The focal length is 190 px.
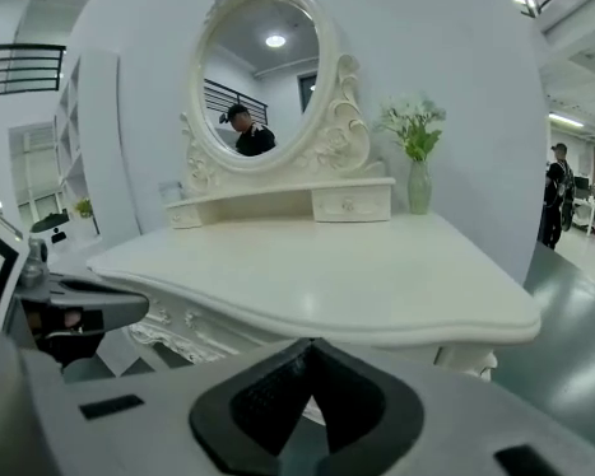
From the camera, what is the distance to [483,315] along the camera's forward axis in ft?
0.357

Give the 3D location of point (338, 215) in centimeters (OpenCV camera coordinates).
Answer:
(8.9, -4.9, 40.9)

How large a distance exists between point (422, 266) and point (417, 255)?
1.32 inches

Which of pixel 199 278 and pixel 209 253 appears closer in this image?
pixel 199 278

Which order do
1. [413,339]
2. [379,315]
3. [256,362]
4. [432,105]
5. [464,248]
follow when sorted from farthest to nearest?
1. [432,105]
2. [464,248]
3. [379,315]
4. [413,339]
5. [256,362]

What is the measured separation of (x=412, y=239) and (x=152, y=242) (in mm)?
671

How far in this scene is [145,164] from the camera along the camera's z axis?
0.826 m

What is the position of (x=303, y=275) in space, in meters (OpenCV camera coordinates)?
(0.007, 0.044, 0.222)

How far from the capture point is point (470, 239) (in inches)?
17.27

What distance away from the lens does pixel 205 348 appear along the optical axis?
0.295 meters

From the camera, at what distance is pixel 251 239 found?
1.265 feet

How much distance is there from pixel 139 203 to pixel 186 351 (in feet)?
3.349

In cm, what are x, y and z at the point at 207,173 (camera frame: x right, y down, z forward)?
(-32.6, -23.1, 64.1)

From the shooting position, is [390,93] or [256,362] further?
[390,93]

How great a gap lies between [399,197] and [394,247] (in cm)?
27.7

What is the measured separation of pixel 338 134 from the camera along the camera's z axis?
45.1 centimetres

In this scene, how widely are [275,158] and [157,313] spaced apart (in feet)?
1.619

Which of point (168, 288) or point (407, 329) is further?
point (168, 288)

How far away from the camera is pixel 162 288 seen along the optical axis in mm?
259

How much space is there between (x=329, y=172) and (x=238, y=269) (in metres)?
0.361

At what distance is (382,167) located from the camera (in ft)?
1.484

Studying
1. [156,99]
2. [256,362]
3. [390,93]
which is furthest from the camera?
[156,99]

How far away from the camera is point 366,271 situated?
20.9cm
